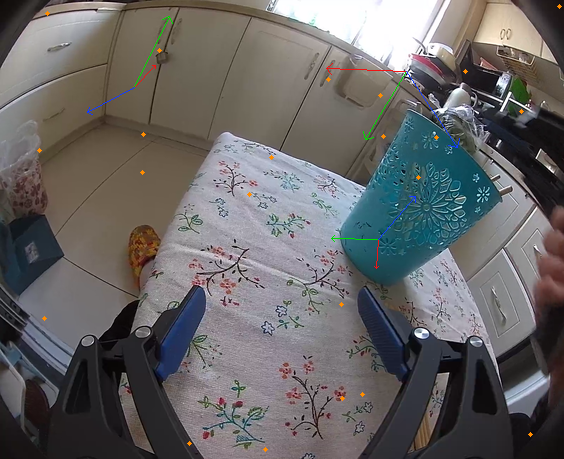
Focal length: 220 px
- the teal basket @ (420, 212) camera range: 15.5 cm
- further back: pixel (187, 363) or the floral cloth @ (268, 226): the floral cloth @ (268, 226)
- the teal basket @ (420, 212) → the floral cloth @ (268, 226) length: 13.8 cm
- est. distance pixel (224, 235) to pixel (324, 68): 92.9 cm
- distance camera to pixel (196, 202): 18.6 cm
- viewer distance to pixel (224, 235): 17.5 cm
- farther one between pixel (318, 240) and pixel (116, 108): pixel (116, 108)
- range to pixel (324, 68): 73.9 cm
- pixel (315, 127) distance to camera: 93.4 cm
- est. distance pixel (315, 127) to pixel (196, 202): 90.9 cm
